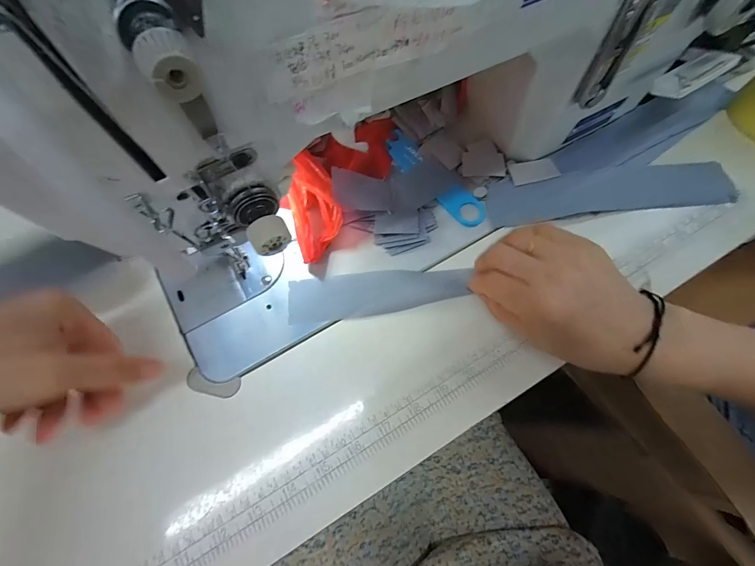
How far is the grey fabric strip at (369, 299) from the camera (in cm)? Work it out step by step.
Edge pixels: (288, 304), (468, 282)
Real span ≈ 15.2 cm
Span in the image = sqrt((468 - 288)^2 + (304 - 282)^2) = 181 px
Focal length ≈ 340 px
Depth = focal length * real span / span in the image = 340 * 15.2 / 181 = 28.6 cm
